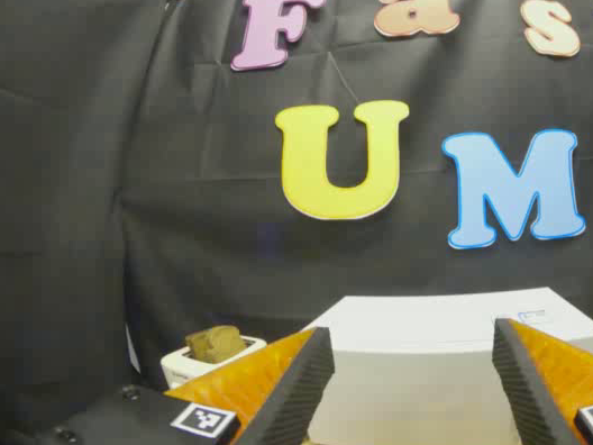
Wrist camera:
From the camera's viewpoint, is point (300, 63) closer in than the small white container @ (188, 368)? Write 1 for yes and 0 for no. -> 0
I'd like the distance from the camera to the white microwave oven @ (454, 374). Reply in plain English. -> 398 mm, roughly.
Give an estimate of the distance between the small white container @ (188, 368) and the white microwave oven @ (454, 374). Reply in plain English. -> 438 mm or so.
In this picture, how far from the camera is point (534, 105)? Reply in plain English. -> 740 mm from the camera.
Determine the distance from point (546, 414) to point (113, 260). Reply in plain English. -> 1075 mm
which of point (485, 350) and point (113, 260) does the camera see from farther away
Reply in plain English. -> Point (113, 260).
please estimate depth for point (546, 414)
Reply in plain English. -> About 66 mm.
